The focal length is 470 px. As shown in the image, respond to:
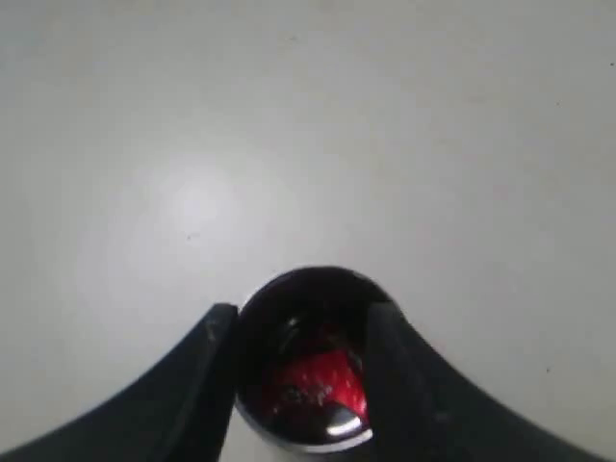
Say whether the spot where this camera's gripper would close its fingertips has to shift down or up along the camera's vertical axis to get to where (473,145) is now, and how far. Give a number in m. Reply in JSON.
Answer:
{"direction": "up", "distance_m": 0.071}

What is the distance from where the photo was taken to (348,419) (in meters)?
0.191

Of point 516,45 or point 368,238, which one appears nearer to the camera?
point 368,238

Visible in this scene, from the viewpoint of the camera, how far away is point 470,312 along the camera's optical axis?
0.786ft

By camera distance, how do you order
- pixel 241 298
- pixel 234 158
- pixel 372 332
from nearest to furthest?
pixel 372 332, pixel 241 298, pixel 234 158

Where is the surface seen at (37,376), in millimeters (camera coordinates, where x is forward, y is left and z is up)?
(255, 143, -89)

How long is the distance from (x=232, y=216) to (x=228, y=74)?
0.408 ft

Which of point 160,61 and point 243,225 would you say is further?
point 160,61

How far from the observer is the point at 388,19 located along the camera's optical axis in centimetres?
36.0

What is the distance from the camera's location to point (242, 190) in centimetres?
29.8

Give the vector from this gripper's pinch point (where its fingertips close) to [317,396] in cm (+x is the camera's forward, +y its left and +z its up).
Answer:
(7.7, -0.5, -4.5)

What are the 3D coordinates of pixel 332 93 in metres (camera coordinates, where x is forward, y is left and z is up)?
(0.329, -0.018, 0.081)

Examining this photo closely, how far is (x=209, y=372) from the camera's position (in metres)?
0.086

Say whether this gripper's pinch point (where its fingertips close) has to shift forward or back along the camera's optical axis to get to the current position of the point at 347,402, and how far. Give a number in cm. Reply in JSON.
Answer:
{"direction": "forward", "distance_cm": 7.4}

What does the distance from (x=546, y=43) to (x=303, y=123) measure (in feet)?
0.566

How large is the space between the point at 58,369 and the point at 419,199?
0.718 ft

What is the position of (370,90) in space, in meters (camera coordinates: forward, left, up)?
(0.325, -0.044, 0.082)

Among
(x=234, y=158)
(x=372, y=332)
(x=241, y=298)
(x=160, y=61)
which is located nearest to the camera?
(x=372, y=332)

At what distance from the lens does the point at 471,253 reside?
255 mm

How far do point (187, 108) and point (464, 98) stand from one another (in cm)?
19.1

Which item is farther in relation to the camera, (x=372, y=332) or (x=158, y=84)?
(x=158, y=84)

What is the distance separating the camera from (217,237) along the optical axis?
0.929 feet

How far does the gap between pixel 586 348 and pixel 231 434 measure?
0.563 feet

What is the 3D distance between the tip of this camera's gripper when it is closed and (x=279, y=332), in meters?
0.091

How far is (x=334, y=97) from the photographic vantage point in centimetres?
32.7

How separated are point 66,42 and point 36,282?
0.734ft

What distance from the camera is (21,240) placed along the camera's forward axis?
30.3cm
